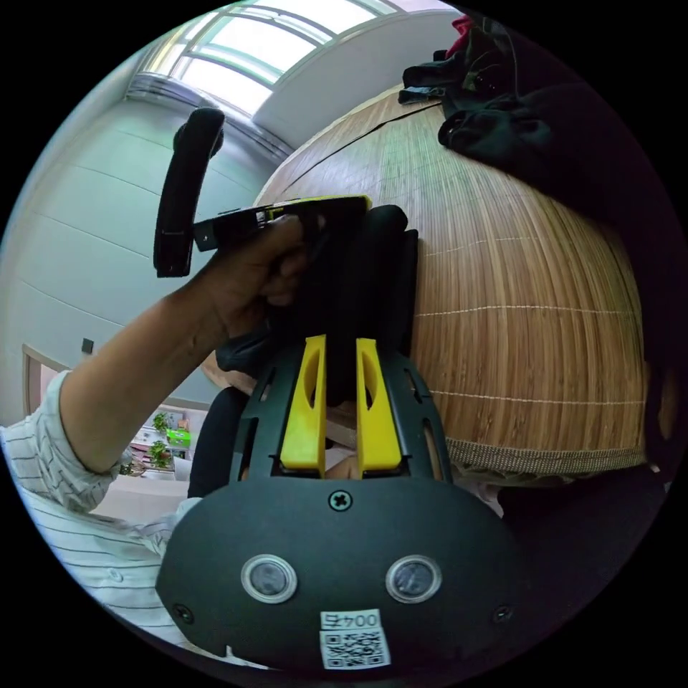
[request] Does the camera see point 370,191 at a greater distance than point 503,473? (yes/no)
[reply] Yes.
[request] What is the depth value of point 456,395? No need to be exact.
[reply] Approximately 163 millimeters.
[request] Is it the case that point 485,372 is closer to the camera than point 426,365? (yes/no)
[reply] Yes.
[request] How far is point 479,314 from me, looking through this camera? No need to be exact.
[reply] Approximately 168 millimeters.
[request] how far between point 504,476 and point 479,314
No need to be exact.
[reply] Approximately 165 millimeters.
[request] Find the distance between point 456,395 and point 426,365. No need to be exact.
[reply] Approximately 44 millimeters.
